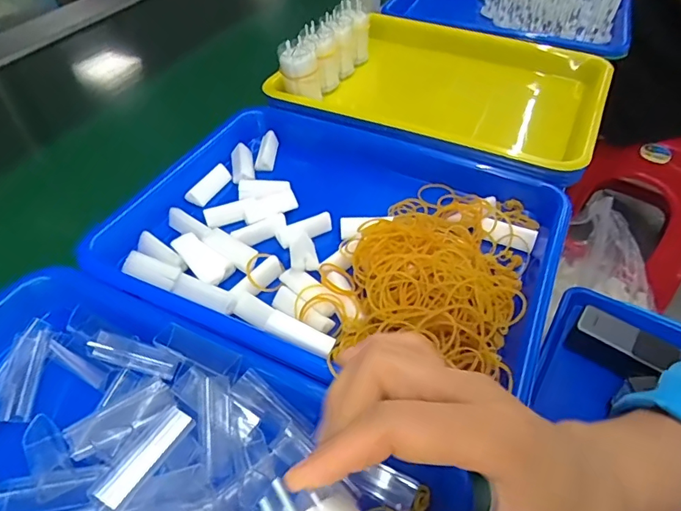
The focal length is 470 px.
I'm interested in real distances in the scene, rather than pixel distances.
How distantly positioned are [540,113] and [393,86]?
21.0cm

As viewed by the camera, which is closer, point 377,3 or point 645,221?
point 377,3

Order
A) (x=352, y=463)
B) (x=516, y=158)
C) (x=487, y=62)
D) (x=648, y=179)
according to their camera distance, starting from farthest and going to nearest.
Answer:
1. (x=648, y=179)
2. (x=487, y=62)
3. (x=516, y=158)
4. (x=352, y=463)

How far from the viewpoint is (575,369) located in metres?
0.655

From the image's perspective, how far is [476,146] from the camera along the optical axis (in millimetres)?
412

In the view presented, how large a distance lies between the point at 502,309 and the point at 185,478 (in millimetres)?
229

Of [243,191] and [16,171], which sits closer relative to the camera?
[243,191]

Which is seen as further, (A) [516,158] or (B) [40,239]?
(B) [40,239]

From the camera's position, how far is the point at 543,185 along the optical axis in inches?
15.65

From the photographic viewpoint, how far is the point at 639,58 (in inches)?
38.98

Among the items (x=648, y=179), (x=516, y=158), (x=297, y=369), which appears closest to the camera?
(x=297, y=369)

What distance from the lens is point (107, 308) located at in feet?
1.070

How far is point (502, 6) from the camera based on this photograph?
707 mm

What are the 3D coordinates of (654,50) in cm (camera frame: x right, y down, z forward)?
(66.5, -43.5, 97.1)

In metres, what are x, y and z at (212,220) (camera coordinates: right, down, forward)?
(-0.107, -0.029, 0.393)

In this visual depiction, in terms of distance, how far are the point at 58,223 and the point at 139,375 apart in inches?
50.23

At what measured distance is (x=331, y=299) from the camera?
324 millimetres

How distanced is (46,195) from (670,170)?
1.598 m

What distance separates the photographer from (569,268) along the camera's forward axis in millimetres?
1129

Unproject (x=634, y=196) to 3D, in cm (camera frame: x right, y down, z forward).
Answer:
(91.8, -18.5, 143.4)

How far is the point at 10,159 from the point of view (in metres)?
1.237

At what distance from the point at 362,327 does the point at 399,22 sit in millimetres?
469

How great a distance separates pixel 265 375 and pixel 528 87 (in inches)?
20.49
